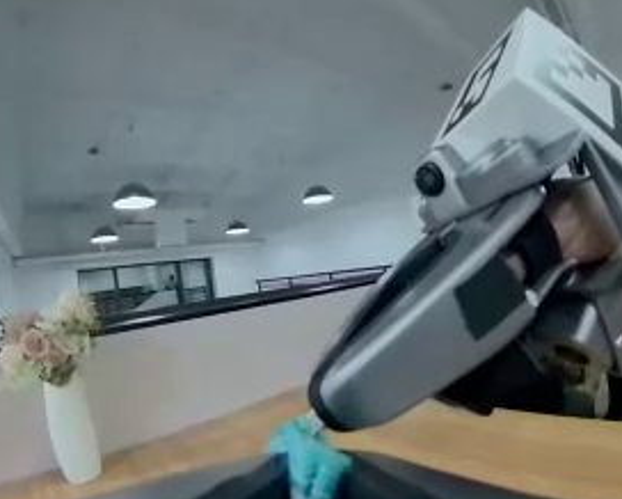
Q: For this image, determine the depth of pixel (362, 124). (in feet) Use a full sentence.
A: Pixel (362, 124) is at a depth of 17.1 feet.
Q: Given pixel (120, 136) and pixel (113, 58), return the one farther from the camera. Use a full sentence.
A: In terms of distance to the camera, between pixel (120, 136) and pixel (113, 58) the larger belongs to pixel (120, 136).
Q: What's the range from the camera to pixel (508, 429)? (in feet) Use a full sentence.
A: The distance between the camera and pixel (508, 429) comes out to 1.6 feet.
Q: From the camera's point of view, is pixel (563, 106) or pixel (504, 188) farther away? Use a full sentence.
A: Of pixel (504, 188) and pixel (563, 106), the more remote from the camera is pixel (504, 188).
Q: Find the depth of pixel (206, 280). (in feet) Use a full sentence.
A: The depth of pixel (206, 280) is 18.7 feet.
